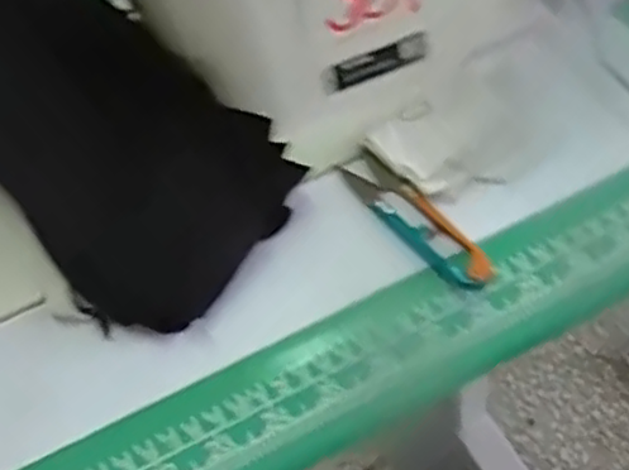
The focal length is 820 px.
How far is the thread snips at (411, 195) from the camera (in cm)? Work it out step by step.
Edge pixels: (357, 158), (487, 283)
Real size ≈ 8.3 cm
Size in the image = √((487 - 357)² + (283 - 158)²) = 180 px
Distance = focal length × real size / size in the image = 820 × 8.3 / 180 = 37.8 cm
